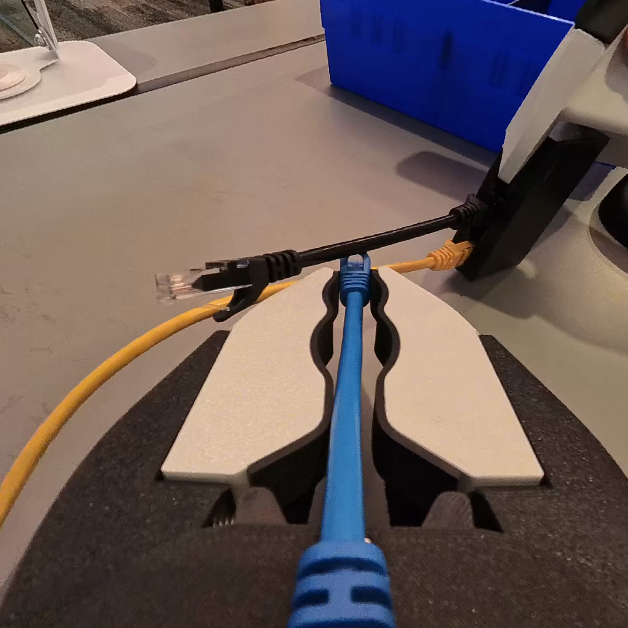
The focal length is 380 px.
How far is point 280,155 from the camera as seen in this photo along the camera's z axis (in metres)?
0.31

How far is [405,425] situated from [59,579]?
0.180 ft

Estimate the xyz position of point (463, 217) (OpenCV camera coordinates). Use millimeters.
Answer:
(71, -45, 166)

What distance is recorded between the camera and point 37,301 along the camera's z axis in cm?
23.3

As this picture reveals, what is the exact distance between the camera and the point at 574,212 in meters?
0.25

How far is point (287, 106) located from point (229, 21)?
26.1 cm

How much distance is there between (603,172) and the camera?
0.28m

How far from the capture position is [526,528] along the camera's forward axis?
55mm

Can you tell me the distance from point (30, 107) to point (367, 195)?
1.051 ft

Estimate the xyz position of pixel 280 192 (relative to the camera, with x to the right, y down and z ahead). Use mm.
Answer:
(-22, -92, 283)

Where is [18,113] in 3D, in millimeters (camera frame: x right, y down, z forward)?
(-254, -178, 356)

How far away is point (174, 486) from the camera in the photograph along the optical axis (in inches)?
2.61

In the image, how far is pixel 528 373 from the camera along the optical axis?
80 mm

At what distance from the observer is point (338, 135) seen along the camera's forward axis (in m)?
0.33

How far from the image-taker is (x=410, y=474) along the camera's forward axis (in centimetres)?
7.0
